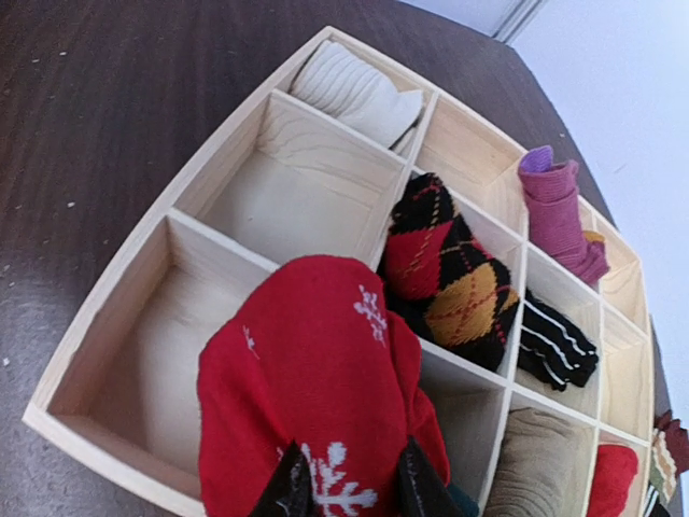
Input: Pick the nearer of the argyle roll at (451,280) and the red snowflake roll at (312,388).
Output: the red snowflake roll
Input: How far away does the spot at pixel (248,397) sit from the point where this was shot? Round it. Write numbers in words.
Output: nine centimetres
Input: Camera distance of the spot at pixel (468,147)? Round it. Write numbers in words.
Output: twenty-five centimetres
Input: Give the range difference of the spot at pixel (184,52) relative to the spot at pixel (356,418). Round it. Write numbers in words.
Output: sixteen centimetres
